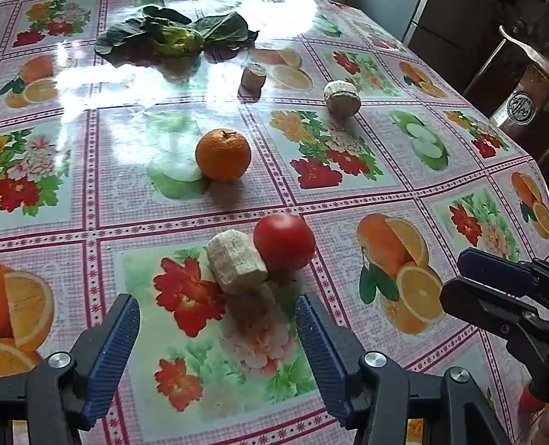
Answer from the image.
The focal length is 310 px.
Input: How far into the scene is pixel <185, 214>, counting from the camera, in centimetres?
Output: 17.4 cm.
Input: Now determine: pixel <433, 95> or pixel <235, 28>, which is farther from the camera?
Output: Pixel <433, 95>.
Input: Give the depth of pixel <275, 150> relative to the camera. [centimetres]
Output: 23.0 cm.
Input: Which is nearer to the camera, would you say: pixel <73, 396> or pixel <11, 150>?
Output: Pixel <73, 396>.
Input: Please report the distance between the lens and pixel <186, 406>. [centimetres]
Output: 11.6 cm.
